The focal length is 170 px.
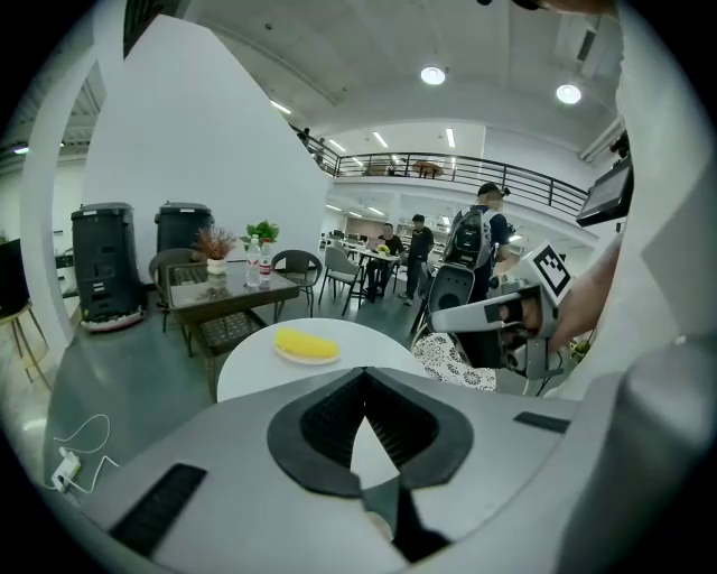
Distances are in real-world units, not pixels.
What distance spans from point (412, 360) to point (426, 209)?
488.2 centimetres

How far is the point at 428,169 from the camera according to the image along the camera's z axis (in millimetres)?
3982

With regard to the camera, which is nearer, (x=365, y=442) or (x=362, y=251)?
(x=365, y=442)

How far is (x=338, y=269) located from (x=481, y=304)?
6.037ft

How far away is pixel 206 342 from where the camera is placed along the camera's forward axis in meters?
0.60

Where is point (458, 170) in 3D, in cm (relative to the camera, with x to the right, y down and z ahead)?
(252.0, -294.5, 351.5)

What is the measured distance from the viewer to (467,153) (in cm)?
375.1

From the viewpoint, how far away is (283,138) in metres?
2.09

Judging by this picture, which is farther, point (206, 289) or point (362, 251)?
point (362, 251)

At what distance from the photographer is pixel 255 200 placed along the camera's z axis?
2.09 meters

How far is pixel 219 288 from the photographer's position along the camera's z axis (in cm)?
64.2

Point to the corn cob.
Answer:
(306,342)

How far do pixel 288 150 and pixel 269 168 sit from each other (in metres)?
0.52

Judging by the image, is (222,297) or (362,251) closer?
(222,297)

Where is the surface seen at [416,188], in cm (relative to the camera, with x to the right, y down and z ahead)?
(139.9, -243.8, 383.6)

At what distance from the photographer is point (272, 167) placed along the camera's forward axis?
2.14 meters

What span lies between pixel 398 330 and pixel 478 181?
4.16 metres

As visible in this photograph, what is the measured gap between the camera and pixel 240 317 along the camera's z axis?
100.3cm
